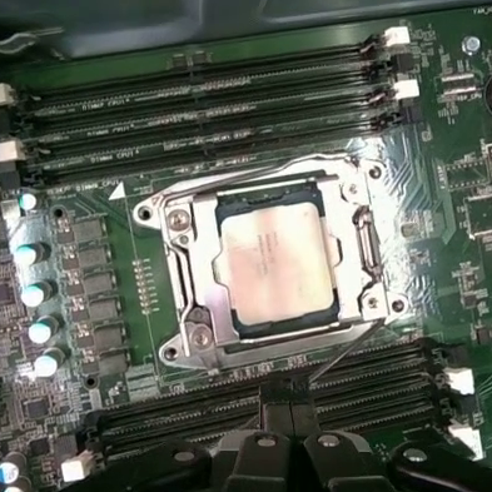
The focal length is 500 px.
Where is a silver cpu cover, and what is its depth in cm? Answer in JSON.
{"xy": [274, 262], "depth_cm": 19.1}
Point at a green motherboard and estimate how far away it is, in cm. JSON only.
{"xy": [118, 163], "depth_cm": 18.9}
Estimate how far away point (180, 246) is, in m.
0.19
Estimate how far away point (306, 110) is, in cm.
19.9
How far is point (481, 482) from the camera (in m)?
0.09
